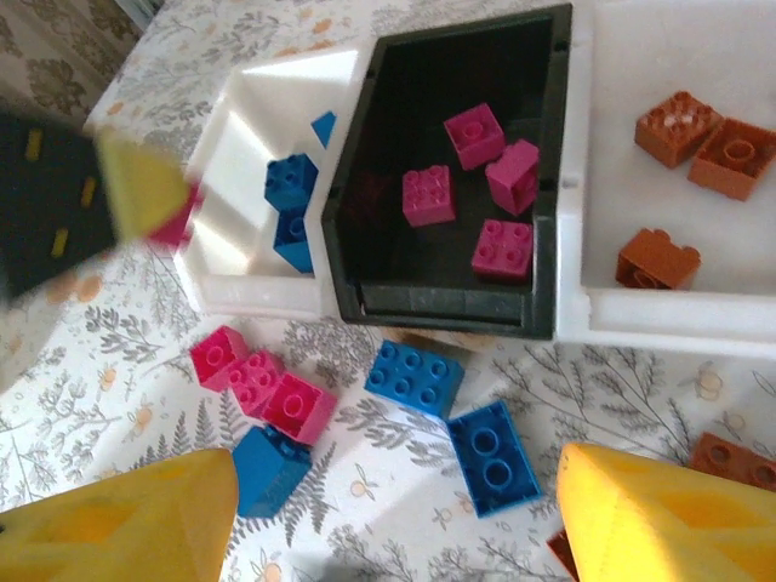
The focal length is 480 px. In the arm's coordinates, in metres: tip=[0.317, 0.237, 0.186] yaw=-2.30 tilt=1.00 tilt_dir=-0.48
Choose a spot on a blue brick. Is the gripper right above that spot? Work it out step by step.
Blue brick: pixel (500, 475)
Spot straight below the gripper: (520, 519)
Offset right in the picture ≈ -0.005 m
Offset up in the picture ≈ 0.019 m
Picture right, in the arm's axes = (cos(yaw), sin(yaw)) = (cos(-2.30), sin(-2.30)) = (-0.666, -0.746)
Picture up, in the arm's axes = (-sin(yaw), cos(yaw)) = (0.746, -0.666)
Move = offset right × picture right + offset up × picture up = -0.005 × (-0.666, -0.746) + 0.019 × (0.746, -0.666) = (0.018, -0.009) m
New position = tip + move = (0.317, 0.237) + (0.018, -0.009) = (0.335, 0.228) m
Distance to move = √(0.018² + (-0.009)²) = 0.02012 m
Lined up (within 0.02 m)? 0.02012 ≥ 0.02, so no
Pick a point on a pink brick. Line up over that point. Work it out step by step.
Pink brick: pixel (475, 132)
Spot straight below the gripper: (520, 519)
Offset right in the picture ≈ 0.010 m, after correcting for the viewing angle (in raw pixels, the point is left of the landing spot)
Offset up in the picture ≈ 0.235 m
Picture right, in the arm's axes = (cos(yaw), sin(yaw)) = (cos(-2.30), sin(-2.30)) = (-0.666, -0.746)
Picture up, in the arm's axes = (-sin(yaw), cos(yaw)) = (0.746, -0.666)
Move = offset right × picture right + offset up × picture up = 0.010 × (-0.666, -0.746) + 0.235 × (0.746, -0.666) = (0.169, -0.164) m
New position = tip + move = (0.317, 0.237) + (0.169, -0.164) = (0.486, 0.073) m
Distance to move = √(0.169² + (-0.164)²) = 0.235 m
Lined up to begin with (within 0.02 m)? 0.235 ≥ 0.02, so no
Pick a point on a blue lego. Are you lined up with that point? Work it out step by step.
Blue lego: pixel (273, 463)
Spot straight below the gripper: (520, 519)
Offset right in the picture ≈ -0.124 m
Offset up in the picture ≈ 0.032 m
Picture right, in the arm's axes = (cos(yaw), sin(yaw)) = (cos(-2.30), sin(-2.30)) = (-0.666, -0.746)
Picture up, in the arm's axes = (-sin(yaw), cos(yaw)) = (0.746, -0.666)
Move = offset right × picture right + offset up × picture up = -0.124 × (-0.666, -0.746) + 0.032 × (0.746, -0.666) = (0.106, 0.071) m
New position = tip + move = (0.317, 0.237) + (0.106, 0.071) = (0.423, 0.308) m
Distance to move = √(0.106² + 0.071²) = 0.128 m
Lined up (within 0.02 m)? 0.128 ≥ 0.02, so no
